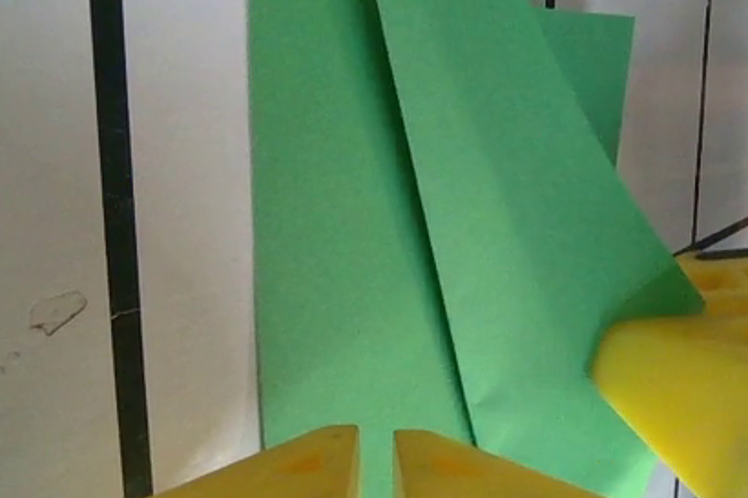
Operator: You're looking through the wrist camera. How would you move to aim straight at the green paper located at [546, 252]?
Robot: 32 millimeters right / 4 millimeters up.
Operator: Along the tool's pointing axis, how far past the tip is the green paper located at [546, 252]?
Robot: About 48 millimeters.
